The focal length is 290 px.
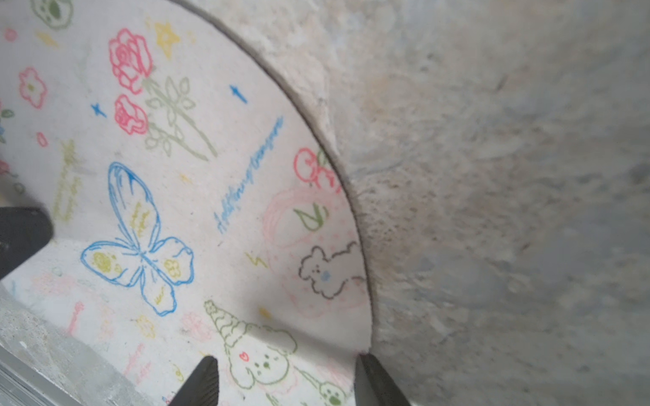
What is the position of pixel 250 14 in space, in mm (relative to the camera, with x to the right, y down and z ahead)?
(-19, -44, 69)

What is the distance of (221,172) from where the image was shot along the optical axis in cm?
8.4

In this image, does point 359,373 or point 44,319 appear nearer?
point 359,373

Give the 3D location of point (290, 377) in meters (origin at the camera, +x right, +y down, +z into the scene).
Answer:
(-0.014, 0.062, 0.108)

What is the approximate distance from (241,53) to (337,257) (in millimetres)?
59

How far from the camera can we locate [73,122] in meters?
0.09

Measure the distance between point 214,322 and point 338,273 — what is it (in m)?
0.06

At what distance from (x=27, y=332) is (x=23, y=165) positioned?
144mm

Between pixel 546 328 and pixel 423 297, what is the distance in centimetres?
2.7

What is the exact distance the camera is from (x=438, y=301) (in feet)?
0.27

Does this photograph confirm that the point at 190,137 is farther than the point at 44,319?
No

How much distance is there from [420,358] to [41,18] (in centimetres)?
15.9

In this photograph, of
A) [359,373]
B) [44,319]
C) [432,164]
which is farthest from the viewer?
[44,319]

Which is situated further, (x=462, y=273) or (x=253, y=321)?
(x=253, y=321)

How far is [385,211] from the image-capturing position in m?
0.08

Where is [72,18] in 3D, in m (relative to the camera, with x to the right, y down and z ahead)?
(-0.080, -0.054, 0.080)

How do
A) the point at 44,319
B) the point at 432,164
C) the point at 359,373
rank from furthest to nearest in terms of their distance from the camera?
the point at 44,319, the point at 359,373, the point at 432,164

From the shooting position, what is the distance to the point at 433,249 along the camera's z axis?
0.08 metres

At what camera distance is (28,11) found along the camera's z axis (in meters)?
0.08

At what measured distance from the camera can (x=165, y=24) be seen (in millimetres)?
74

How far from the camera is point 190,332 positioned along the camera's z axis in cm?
11.7

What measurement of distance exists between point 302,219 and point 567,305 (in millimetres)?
65

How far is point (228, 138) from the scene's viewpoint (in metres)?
0.08
